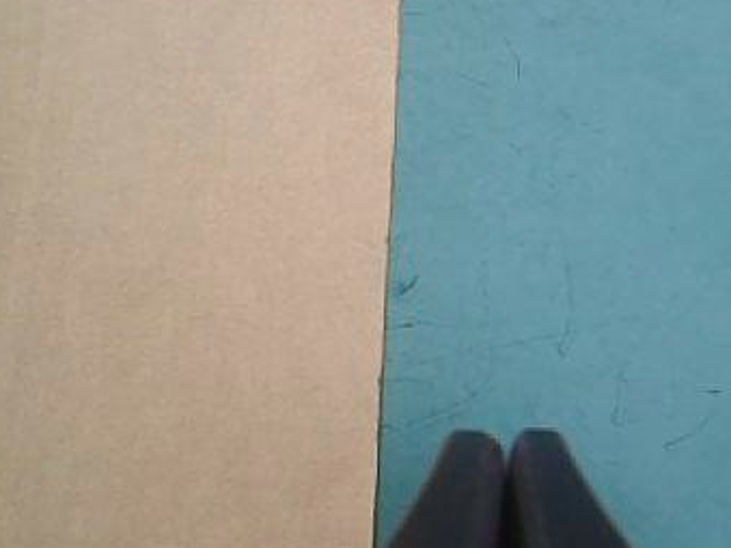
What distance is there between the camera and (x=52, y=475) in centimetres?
29.0

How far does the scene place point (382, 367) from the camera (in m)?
0.292

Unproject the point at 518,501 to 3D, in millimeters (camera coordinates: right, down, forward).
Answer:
(14, 21, 101)

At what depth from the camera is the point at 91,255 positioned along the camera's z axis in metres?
0.302

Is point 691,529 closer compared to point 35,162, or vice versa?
point 691,529

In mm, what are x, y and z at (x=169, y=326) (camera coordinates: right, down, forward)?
(-52, 14, 296)

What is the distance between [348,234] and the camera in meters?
0.299

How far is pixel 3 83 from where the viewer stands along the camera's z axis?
31.4cm

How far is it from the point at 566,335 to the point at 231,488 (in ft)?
0.318

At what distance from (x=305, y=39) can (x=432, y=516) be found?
233 millimetres

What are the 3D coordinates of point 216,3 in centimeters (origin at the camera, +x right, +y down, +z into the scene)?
(-4.3, -7.9, 31.6)

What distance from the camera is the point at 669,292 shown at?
289 mm

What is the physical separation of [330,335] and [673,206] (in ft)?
0.337

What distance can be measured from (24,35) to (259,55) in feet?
0.219

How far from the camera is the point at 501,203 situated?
0.298m

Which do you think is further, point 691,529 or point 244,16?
point 244,16

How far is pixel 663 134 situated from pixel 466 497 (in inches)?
8.69

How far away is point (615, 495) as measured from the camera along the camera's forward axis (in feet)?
0.915

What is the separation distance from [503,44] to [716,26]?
0.064m

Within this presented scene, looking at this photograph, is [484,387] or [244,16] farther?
[244,16]

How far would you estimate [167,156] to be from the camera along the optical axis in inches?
12.08
